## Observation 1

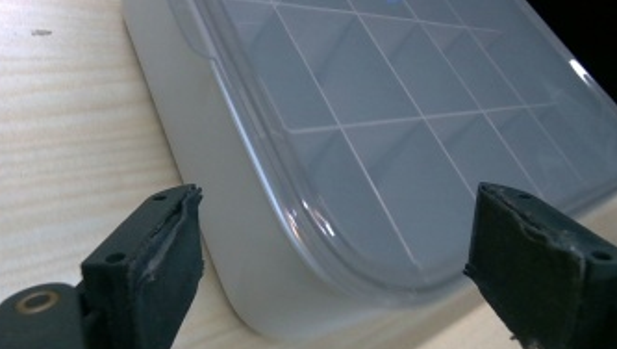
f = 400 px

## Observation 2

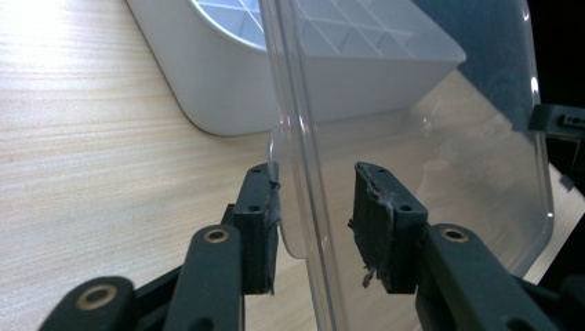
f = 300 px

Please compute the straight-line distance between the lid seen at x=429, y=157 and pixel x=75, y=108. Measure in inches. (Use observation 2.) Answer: ~9.3 inches
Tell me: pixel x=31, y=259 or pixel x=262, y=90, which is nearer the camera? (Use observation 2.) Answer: pixel x=31, y=259
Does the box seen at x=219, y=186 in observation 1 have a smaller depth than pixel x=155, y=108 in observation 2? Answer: yes
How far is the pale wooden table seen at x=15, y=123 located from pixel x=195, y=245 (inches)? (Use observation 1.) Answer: ~5.2 inches
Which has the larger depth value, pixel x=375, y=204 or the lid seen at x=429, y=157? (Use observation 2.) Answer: the lid seen at x=429, y=157
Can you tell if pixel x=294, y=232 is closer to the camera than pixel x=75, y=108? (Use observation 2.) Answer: yes
